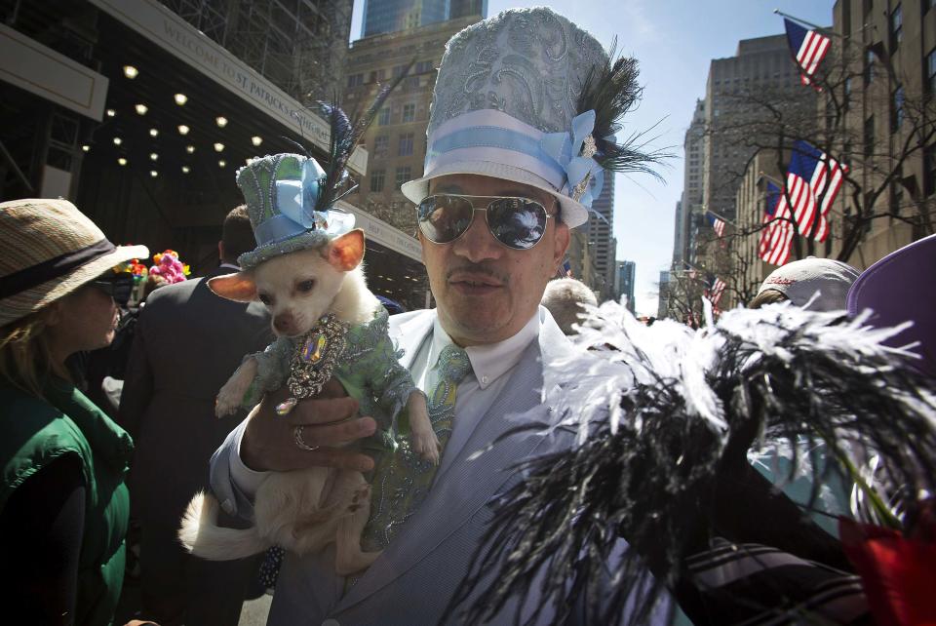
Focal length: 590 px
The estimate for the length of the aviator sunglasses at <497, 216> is 5.4 inches.
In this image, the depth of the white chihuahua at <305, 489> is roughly 22.8 inches.
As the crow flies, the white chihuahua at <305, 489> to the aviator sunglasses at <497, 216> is 12.8 inches.
